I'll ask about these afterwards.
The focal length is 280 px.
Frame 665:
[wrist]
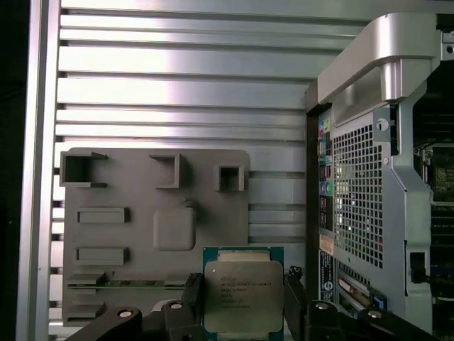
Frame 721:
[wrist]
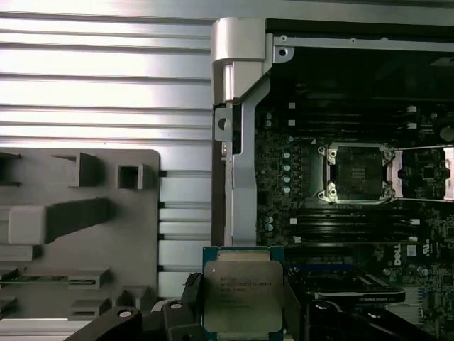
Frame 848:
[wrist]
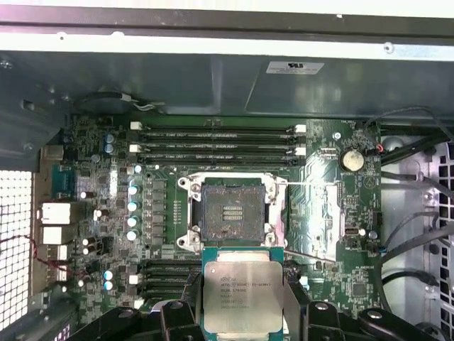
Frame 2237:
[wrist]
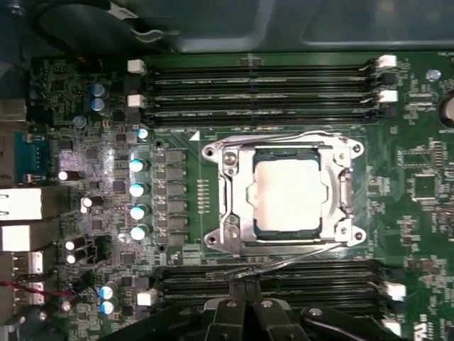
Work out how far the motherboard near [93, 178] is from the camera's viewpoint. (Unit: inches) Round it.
7
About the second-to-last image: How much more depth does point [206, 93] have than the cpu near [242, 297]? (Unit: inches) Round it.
2
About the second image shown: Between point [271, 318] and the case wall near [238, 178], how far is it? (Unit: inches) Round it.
4
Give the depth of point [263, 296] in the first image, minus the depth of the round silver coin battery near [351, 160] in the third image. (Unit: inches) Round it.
-5
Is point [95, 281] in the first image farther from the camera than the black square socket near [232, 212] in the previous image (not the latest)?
yes
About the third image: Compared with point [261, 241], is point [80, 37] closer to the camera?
yes
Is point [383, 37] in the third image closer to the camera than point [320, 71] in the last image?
yes
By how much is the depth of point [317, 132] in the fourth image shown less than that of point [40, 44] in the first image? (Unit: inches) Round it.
6
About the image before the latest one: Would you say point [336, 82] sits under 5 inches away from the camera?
no
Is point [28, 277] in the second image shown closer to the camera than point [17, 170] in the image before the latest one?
no
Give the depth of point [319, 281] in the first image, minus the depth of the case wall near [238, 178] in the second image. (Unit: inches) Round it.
5
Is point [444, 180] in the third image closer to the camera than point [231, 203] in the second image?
no
